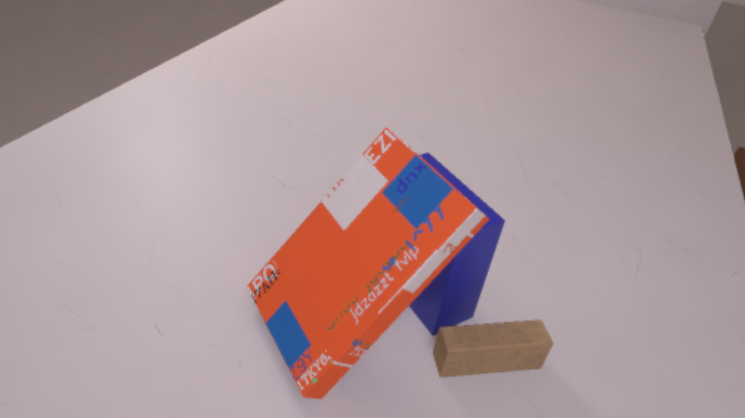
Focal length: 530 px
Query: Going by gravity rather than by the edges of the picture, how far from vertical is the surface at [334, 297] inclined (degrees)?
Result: 44 degrees
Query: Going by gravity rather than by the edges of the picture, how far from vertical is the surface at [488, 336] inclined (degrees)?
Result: 90 degrees
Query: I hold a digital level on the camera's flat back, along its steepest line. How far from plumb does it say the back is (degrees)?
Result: 40 degrees
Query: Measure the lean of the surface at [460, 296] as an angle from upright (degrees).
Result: 0 degrees
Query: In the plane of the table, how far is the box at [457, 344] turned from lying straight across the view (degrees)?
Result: 10 degrees
